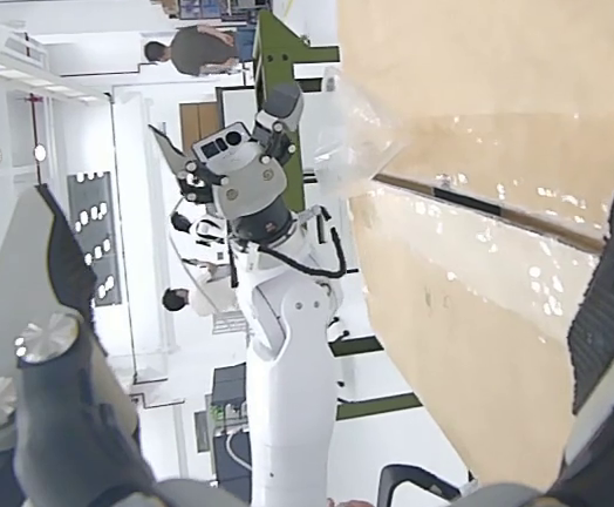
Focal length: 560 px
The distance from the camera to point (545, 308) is 15.6 cm.
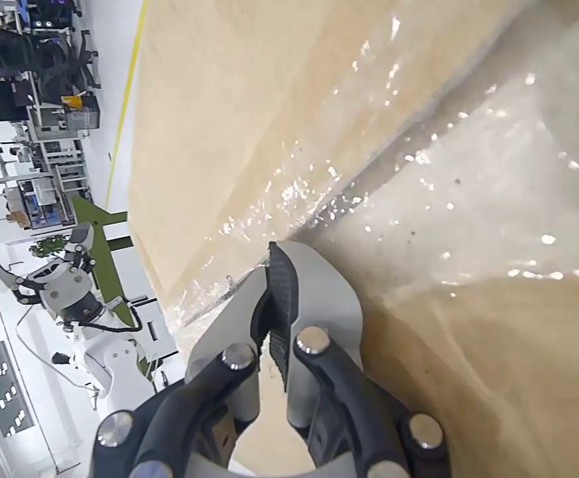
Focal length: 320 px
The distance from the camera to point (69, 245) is 47.0 cm.
